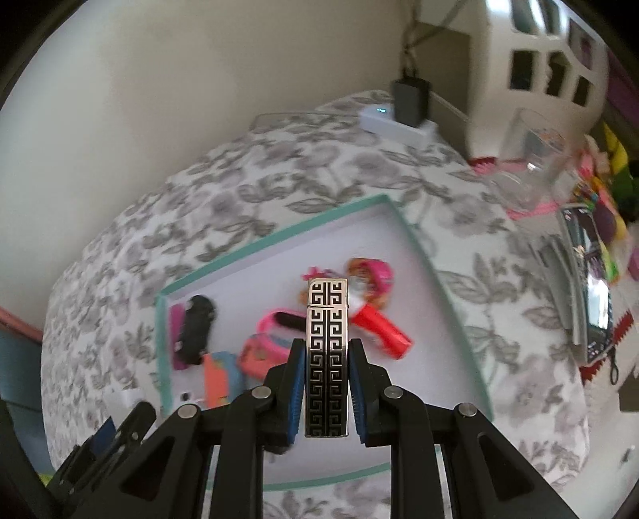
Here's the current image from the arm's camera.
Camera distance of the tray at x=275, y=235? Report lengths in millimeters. 248 mm
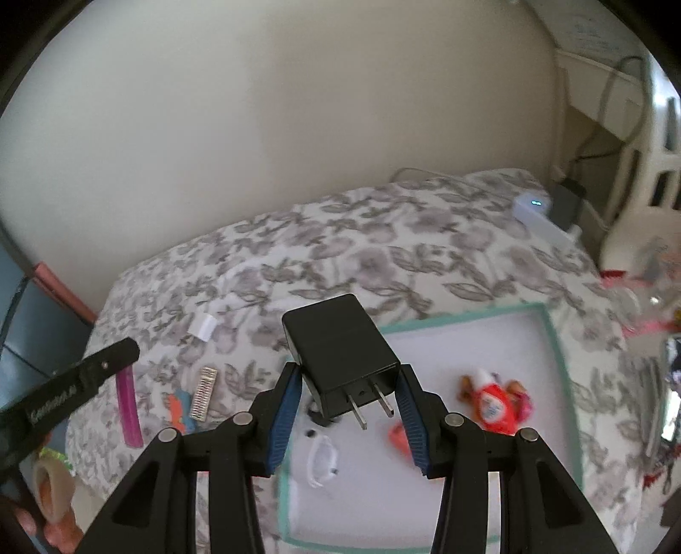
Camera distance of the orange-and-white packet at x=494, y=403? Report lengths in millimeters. 179 mm
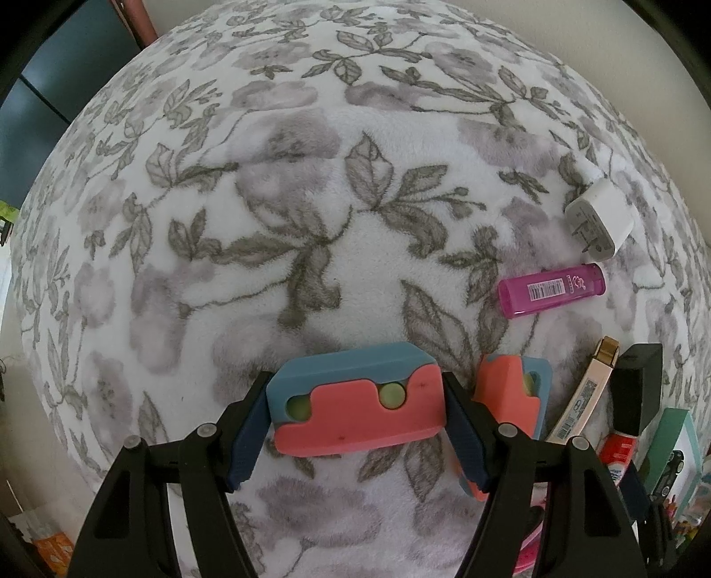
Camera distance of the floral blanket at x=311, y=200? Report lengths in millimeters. 132 mm
